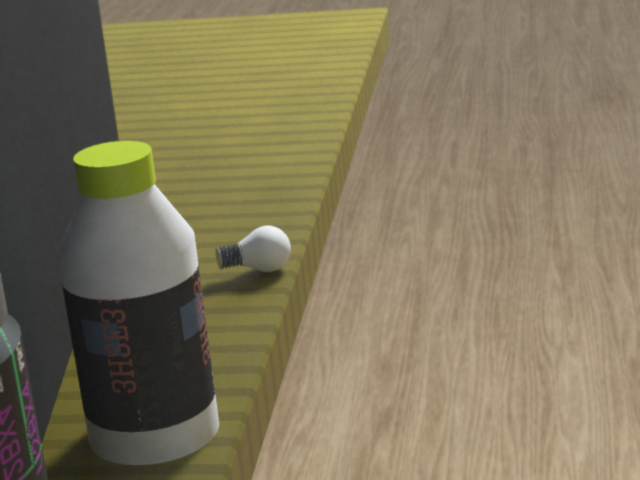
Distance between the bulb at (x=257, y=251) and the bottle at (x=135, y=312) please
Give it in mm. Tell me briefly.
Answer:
~188 millimetres
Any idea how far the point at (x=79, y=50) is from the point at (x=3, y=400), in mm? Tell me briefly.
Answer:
approx 414 millimetres
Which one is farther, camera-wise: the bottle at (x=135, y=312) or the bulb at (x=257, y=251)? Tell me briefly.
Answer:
Probably the bulb.
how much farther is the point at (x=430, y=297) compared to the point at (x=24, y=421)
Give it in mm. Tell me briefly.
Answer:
Just about 2170 millimetres.
